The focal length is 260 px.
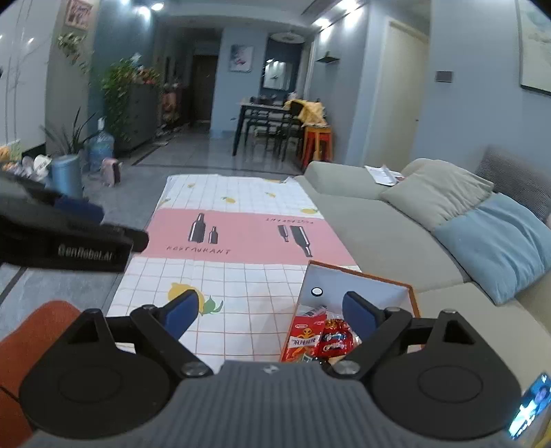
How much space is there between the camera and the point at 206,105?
5.139 meters

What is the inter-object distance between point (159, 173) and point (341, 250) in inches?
87.31

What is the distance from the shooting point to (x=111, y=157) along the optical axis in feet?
7.566

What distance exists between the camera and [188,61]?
4.692 metres

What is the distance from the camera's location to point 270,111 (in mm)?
3365

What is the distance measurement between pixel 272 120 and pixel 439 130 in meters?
2.699

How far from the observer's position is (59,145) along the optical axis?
1513 mm

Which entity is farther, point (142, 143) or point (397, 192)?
point (142, 143)

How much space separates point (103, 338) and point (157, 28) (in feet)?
16.055

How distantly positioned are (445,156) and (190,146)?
132.47 inches

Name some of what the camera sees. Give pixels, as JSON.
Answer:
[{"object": "lit phone screen", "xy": [530, 408]}]

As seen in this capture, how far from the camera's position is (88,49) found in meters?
1.546

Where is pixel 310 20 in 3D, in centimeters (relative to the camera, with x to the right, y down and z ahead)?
(64.5, -356.2, 321.3)

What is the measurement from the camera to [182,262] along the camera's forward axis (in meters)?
0.594

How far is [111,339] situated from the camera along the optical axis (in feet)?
0.200

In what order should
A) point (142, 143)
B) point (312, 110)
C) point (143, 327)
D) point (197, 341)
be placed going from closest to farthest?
point (143, 327), point (197, 341), point (312, 110), point (142, 143)

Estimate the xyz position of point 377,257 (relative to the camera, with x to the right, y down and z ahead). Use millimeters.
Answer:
(319, 78, 738)

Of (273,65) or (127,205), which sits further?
(273,65)
